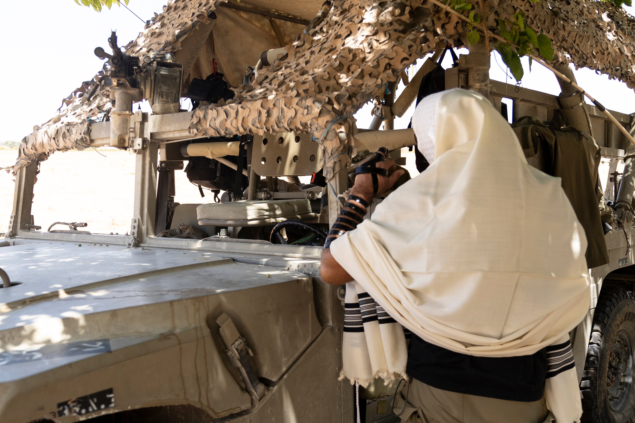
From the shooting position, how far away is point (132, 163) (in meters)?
3.06

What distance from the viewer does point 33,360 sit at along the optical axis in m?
1.48

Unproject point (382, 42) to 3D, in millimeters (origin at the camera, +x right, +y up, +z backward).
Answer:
(244, 635, -2521)

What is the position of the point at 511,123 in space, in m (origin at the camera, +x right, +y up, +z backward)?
(0.91, 0.41, -3.13)

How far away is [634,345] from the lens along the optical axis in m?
4.05

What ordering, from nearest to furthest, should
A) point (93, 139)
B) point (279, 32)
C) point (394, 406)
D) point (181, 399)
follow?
point (181, 399) < point (394, 406) < point (93, 139) < point (279, 32)

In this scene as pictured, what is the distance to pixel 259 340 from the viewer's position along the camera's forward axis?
6.42 feet

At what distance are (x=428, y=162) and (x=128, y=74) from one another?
153cm

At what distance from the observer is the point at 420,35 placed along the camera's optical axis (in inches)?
101

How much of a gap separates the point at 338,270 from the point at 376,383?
69 cm

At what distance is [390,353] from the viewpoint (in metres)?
1.99

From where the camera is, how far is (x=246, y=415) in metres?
1.88

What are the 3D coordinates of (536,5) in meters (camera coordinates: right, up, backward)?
(1.02, 0.96, -3.14)

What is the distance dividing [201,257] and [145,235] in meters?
0.52

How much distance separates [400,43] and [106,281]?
1.39 m

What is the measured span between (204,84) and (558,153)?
2145mm

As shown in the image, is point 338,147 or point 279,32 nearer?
point 338,147

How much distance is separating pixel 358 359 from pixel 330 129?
825 millimetres

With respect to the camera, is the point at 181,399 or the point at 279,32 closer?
the point at 181,399

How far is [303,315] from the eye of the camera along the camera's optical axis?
2.11 m

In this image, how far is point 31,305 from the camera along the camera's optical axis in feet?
6.08

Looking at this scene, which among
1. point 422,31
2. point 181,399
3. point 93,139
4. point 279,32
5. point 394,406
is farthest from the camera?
point 279,32

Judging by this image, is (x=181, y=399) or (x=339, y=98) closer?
(x=181, y=399)
